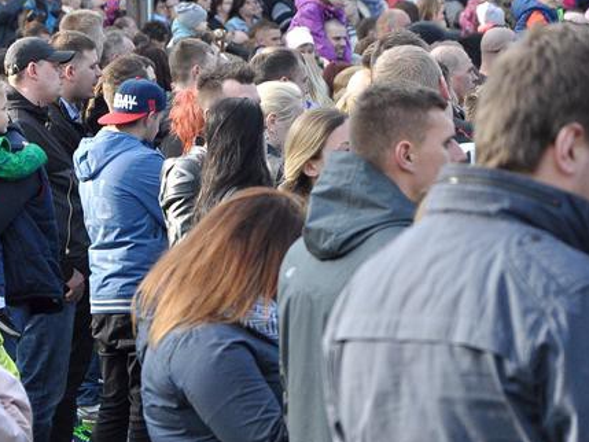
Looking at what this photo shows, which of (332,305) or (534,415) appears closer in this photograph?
(534,415)

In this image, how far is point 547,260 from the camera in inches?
105

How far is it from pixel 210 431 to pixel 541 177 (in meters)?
1.95

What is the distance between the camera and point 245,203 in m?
4.63

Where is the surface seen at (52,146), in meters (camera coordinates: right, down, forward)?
(-1.20, -0.37, 8.66)

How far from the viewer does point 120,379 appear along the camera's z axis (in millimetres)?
7914

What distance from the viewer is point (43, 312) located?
26.8ft

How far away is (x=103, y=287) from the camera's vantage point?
25.8 feet

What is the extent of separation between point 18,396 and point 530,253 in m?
2.67

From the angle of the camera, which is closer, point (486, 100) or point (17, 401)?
point (486, 100)

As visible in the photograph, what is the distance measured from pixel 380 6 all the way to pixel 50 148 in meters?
9.59

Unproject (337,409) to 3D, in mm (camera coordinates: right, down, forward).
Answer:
(74, 326, 3019)

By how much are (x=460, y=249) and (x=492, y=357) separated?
200 millimetres

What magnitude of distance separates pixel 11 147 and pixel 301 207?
10.4ft

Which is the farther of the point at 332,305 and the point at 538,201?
the point at 332,305

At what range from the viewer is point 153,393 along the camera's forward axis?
15.2ft

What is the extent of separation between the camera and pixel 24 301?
26.2 feet

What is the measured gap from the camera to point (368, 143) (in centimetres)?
414

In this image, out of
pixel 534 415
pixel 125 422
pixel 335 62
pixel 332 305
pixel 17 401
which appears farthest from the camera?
pixel 335 62

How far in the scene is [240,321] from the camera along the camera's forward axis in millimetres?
4546

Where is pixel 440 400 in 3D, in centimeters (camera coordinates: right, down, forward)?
(23, 28, 271)

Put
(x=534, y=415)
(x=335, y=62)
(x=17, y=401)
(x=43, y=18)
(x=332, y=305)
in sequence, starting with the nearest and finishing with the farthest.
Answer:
1. (x=534, y=415)
2. (x=332, y=305)
3. (x=17, y=401)
4. (x=335, y=62)
5. (x=43, y=18)

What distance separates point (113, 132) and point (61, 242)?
112 centimetres
